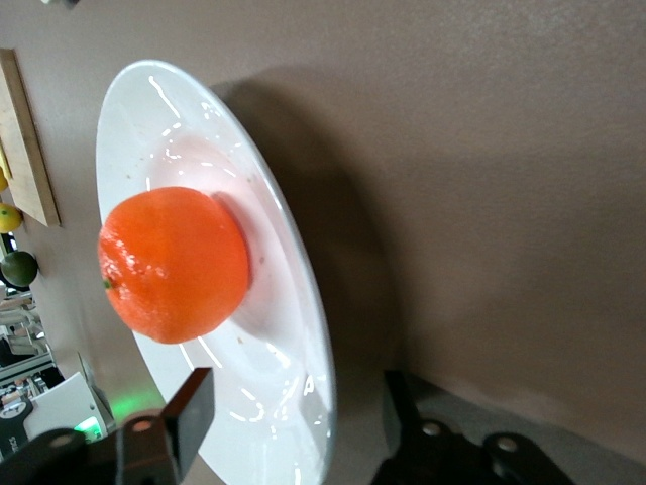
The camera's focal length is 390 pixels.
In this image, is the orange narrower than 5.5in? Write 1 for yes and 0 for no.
1
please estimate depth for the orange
The orange sits about 6.6in away.
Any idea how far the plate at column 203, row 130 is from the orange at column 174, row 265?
approx 2.5in
